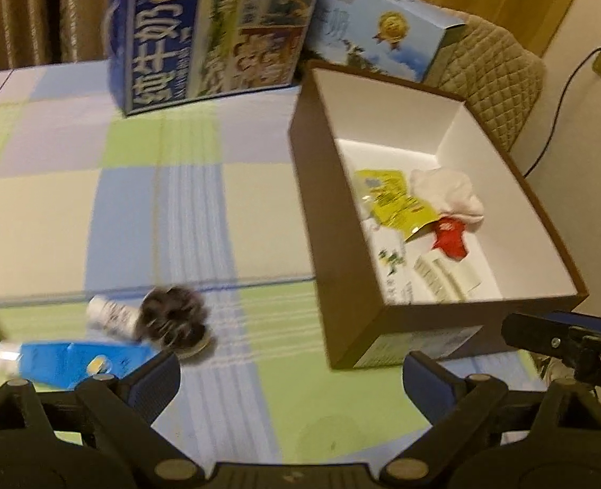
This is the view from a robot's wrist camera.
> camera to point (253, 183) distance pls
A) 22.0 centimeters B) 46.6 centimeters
B
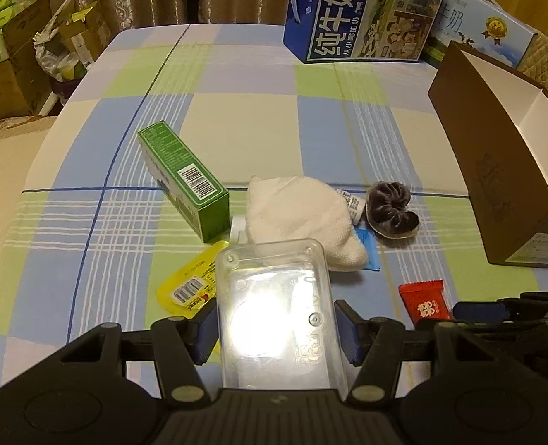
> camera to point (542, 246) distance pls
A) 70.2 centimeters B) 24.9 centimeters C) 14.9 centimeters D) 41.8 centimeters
B
